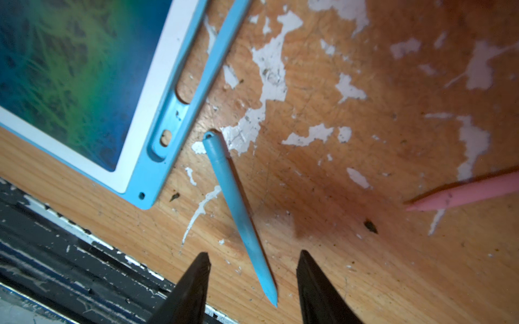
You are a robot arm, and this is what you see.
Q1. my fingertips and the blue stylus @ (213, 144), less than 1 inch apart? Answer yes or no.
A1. No

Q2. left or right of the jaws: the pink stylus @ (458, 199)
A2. Right

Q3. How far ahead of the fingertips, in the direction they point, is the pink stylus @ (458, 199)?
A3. 0.7 centimetres

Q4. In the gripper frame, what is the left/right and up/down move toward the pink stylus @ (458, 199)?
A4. 9.6 centimetres right, 3.3 centimetres up

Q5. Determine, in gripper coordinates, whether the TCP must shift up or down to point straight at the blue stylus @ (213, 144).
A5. Up

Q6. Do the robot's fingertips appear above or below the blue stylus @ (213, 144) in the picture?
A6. Below

